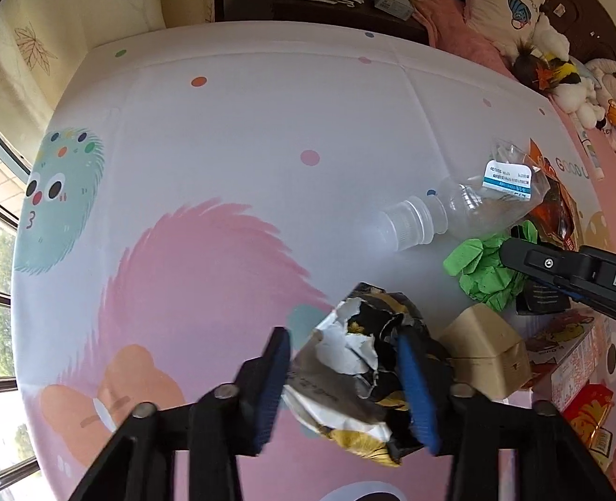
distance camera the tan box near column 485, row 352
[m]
Approximately 0.104 m.

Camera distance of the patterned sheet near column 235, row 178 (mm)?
Its depth is about 168 mm.

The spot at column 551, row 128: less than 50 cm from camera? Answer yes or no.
Yes.

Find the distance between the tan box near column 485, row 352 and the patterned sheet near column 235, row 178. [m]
The distance is about 0.162 m.

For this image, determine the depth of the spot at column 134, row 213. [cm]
I'd estimate 15.1 cm.

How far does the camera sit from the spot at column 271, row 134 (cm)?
Roughly 18.2 cm from the viewpoint.

